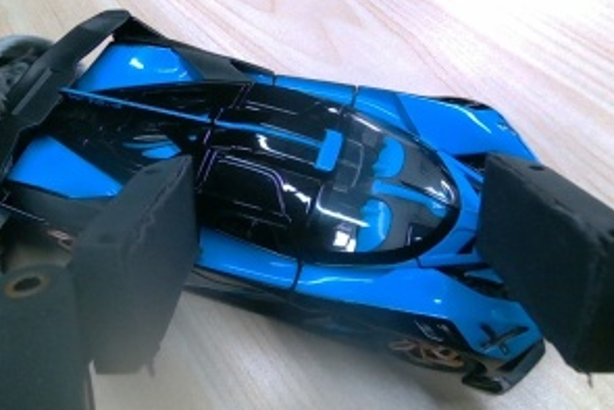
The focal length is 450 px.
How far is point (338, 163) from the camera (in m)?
0.104
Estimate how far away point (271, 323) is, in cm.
11.6
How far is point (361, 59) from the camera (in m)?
0.170
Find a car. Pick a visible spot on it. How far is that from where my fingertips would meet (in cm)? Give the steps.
Where the fingertips would meet: at (332, 186), depth ≈ 11.2 cm
Car: at (338, 165), depth ≈ 10.3 cm
Forward = object depth − fingertip depth = 10.3 − 11.2 = -0.9 cm
Right of the fingertips ≈ 0.1 cm
Down from the fingertips ≈ -0.5 cm
Total distance = √(forward² + right² + down²) = √((-0.9)² + 0.1² + (-0.5)²) = 1.0 cm
